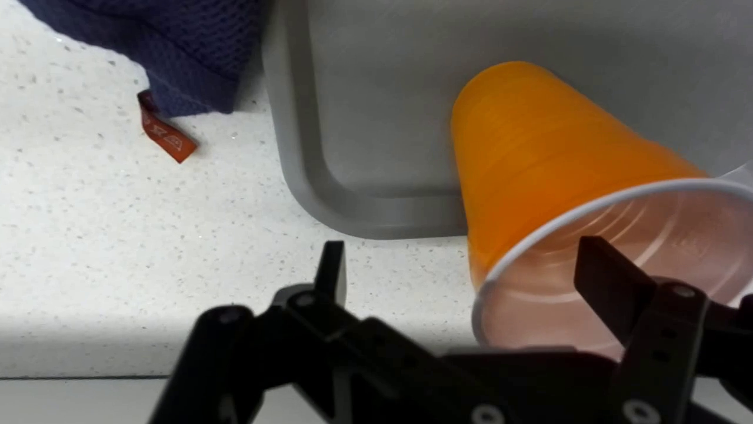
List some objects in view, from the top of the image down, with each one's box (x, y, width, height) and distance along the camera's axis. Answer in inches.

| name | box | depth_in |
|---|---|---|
| gray tray | [262, 0, 491, 238] | 8.3 |
| dark blue cloth | [20, 0, 241, 117] | 6.4 |
| orange plastic cup | [451, 62, 256, 228] | 5.6 |

